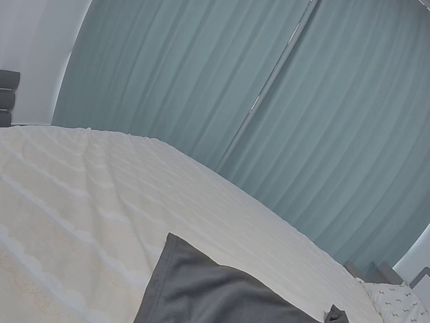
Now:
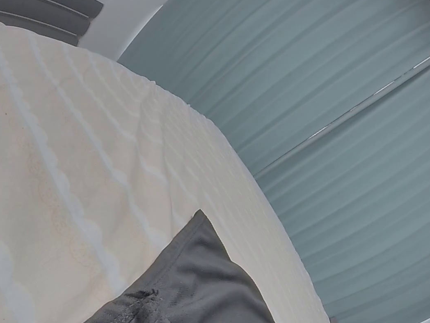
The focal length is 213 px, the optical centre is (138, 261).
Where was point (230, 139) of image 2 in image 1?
[180, 146]
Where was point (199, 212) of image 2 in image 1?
[170, 235]
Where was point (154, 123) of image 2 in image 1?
[101, 169]
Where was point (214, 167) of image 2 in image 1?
[173, 182]
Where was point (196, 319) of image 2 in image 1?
out of view
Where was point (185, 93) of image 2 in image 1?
[123, 123]
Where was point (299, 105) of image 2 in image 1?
[227, 88]
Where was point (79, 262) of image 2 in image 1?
out of view
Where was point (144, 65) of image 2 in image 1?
[77, 113]
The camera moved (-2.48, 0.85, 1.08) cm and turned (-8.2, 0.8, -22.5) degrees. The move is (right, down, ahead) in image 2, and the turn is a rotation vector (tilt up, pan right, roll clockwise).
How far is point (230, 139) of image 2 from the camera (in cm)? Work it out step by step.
Same point in image 1: (180, 146)
Lens distortion: too large to triangulate
Depth by eye ≈ 137.0 cm
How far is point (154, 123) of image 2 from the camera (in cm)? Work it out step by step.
Same point in image 1: (101, 169)
Lens distortion: too large to triangulate
Depth by eye ≈ 40.2 cm
